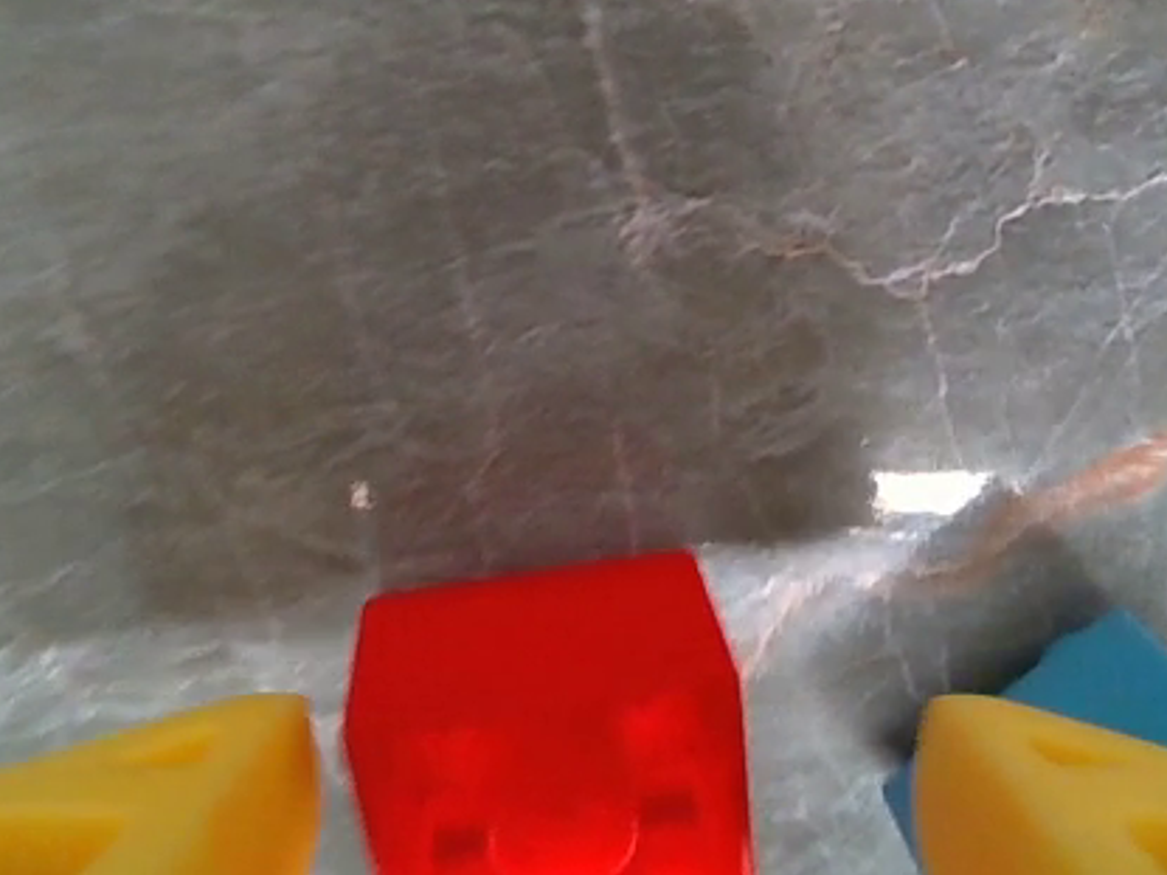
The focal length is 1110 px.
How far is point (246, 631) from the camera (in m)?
0.11
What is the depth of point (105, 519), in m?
0.10
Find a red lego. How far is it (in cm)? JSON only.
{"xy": [541, 721], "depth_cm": 8.8}
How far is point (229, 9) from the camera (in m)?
0.09
